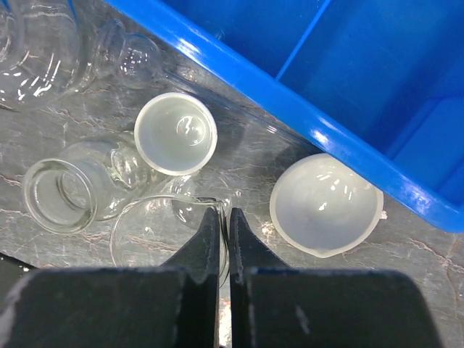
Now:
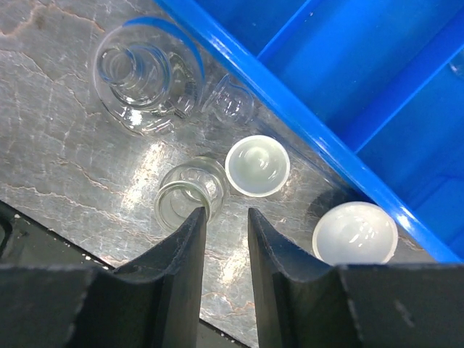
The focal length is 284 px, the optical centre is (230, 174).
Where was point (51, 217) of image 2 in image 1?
out of view
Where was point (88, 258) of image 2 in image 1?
[26, 270]
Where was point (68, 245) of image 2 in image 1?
[1, 258]
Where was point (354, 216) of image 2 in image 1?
[318, 175]
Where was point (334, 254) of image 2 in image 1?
[301, 227]
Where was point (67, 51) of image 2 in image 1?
out of view
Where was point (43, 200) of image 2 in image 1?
out of view
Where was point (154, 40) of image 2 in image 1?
out of view
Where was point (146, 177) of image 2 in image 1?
hidden
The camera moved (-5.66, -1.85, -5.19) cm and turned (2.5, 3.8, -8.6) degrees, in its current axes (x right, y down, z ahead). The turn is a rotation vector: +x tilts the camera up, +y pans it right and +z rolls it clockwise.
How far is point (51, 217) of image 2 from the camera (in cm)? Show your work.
Match in image 1: out of view, so can't triangulate
Depth by eye: about 26.0 cm
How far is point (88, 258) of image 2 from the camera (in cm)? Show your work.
Match in image 1: (26, 270)
Lens distortion: small
With the camera's turn undone = (26, 270) rotated by (-2.5, -3.8, 8.6) degrees = (-21, 254)
Parallax in x = -21 - 88 = -109 px
Pixels from centre = -21 - 230 = -251 px
Depth = (focal length * move right - pixels from centre * move ahead) / parallax = (284 * (-5.66) - (-251) * (-5.19)) / (-109) = (-1607.44 - 1302.69) / (-109) = -2910.13 / (-109) = 26.7 cm
